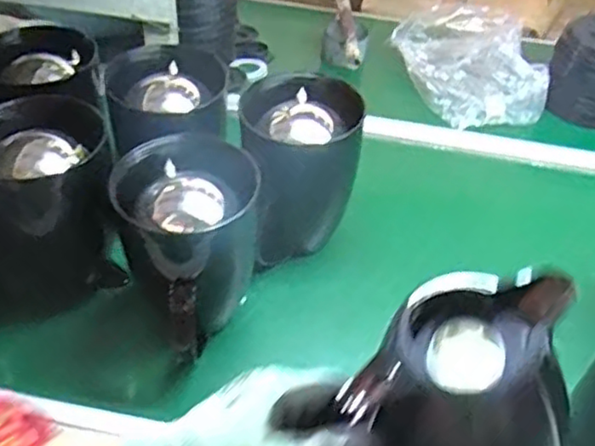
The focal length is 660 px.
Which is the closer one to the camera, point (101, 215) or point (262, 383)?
point (262, 383)

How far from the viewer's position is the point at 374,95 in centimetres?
123.9

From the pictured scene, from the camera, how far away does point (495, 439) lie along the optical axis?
1.244 ft

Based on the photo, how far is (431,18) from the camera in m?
1.139

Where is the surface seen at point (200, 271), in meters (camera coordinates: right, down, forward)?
(-0.091, 0.045, 0.620)

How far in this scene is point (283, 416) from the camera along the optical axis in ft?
1.110

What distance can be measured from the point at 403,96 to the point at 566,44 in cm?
32.1

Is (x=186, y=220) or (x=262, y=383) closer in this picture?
(x=262, y=383)

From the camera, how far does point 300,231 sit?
0.736 meters

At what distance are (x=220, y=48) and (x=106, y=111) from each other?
1.170ft

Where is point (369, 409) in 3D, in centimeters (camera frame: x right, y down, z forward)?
(3.7, 9.7, 34.2)

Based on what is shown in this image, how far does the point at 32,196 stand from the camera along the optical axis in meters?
0.688

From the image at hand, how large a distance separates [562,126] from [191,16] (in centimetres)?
63.3

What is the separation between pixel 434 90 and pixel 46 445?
83.0 cm

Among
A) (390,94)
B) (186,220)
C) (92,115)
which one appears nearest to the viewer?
(186,220)

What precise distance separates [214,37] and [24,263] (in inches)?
18.15

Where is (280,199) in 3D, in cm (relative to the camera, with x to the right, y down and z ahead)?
(-1.7, -2.4, 67.9)

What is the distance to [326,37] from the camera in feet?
3.665

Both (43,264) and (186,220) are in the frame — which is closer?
(186,220)

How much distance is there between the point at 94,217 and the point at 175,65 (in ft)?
0.625

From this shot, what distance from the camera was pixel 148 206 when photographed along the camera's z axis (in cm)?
59.9

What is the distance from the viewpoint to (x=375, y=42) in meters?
1.215

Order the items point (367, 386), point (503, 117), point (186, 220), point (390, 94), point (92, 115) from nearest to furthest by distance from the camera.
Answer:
point (367, 386) < point (186, 220) < point (92, 115) < point (503, 117) < point (390, 94)
